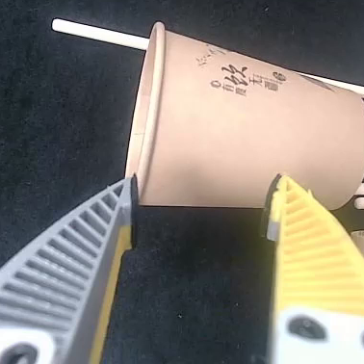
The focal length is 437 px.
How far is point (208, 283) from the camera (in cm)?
20.7
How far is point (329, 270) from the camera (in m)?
0.094
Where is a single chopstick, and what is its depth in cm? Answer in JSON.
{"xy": [91, 32], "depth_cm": 22.5}
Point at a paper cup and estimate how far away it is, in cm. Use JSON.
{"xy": [249, 138], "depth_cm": 15.3}
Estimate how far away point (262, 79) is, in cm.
16.2
